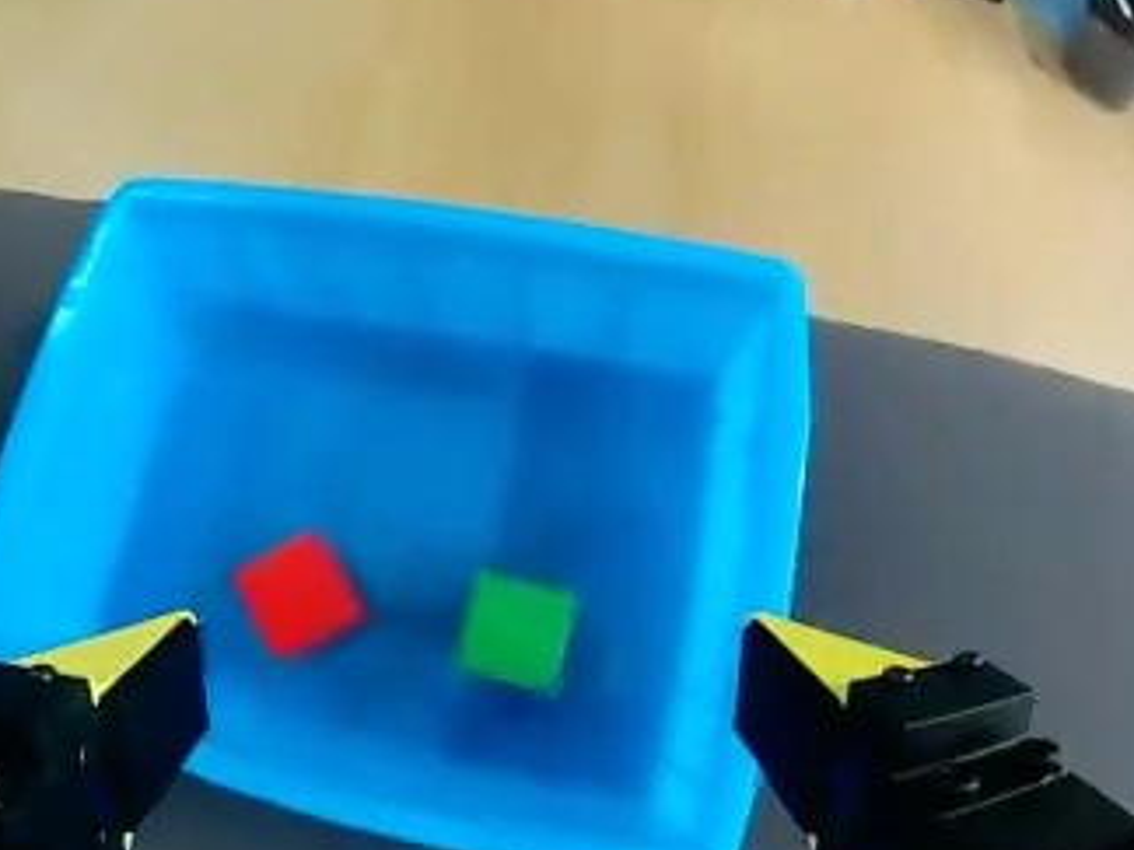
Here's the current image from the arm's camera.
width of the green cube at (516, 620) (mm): 29
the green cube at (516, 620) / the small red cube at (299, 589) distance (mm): 66
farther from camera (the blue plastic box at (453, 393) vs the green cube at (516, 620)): blue plastic box
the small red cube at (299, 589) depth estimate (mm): 211
